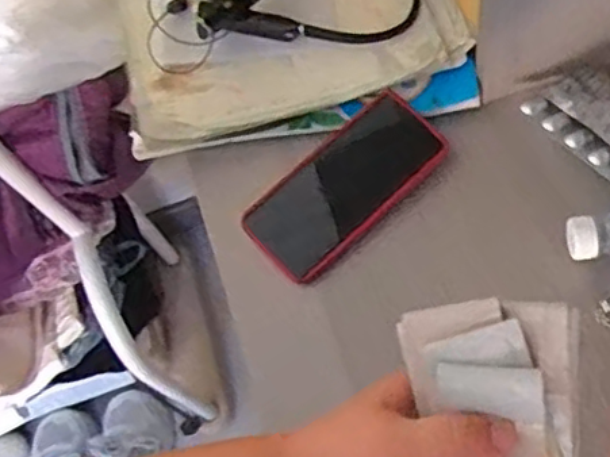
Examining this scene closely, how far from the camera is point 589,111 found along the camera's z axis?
0.592m

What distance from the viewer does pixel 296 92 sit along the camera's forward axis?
64.1 cm

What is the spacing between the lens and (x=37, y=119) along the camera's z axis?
831mm

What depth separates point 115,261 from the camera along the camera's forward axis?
43.35 inches

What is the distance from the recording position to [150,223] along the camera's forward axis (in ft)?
4.609

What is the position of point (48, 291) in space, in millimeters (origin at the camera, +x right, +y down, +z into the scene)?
(-303, 76, 1046)

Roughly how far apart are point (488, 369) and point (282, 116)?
34.1cm

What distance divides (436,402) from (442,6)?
40.4 cm

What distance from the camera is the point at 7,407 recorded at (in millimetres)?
1018

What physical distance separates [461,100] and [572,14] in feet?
0.373

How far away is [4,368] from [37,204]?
0.189 meters

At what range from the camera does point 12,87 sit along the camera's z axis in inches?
30.11

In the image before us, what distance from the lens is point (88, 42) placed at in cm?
74.0

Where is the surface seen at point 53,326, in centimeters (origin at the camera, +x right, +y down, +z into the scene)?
(-29.6, 11.9, 104.6)

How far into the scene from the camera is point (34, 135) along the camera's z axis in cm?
84.5

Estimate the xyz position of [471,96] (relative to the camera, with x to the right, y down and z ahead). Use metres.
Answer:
(0.140, -0.110, 0.623)

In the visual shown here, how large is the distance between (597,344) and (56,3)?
526 millimetres
